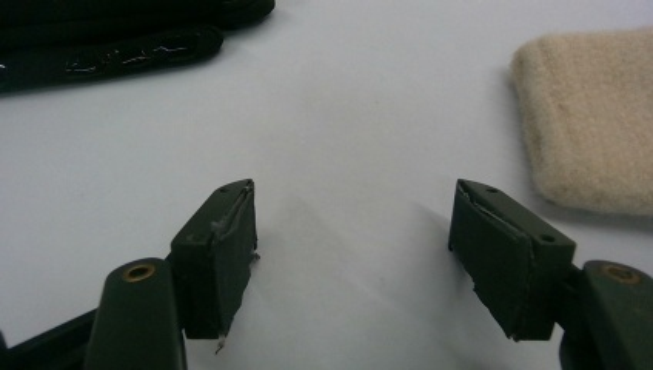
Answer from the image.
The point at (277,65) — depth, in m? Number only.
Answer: 0.154
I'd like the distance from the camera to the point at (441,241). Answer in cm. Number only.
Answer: 11.1
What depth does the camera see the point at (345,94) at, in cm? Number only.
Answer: 14.5
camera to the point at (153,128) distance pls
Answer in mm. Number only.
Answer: 135
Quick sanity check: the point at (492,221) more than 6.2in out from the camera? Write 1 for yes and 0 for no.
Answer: 0
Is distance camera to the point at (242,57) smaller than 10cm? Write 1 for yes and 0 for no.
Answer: 0
